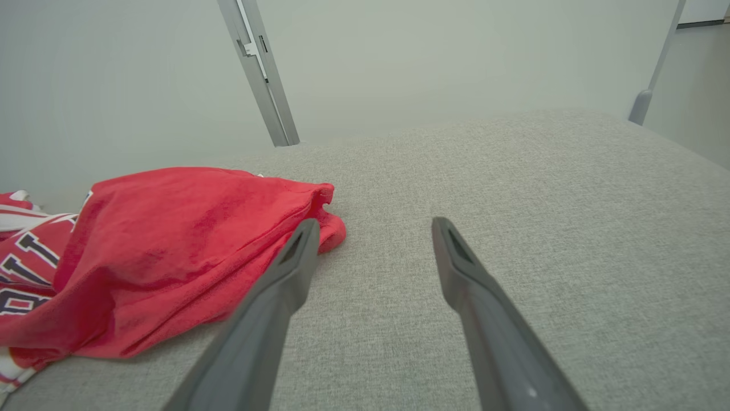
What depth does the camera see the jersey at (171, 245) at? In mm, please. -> 176 millimetres
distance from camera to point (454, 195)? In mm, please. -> 260 millimetres
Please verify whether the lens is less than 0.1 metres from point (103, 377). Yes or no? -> no
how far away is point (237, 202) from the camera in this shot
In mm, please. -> 213 millimetres
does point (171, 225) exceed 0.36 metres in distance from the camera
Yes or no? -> no
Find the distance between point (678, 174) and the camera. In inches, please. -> 9.7 inches
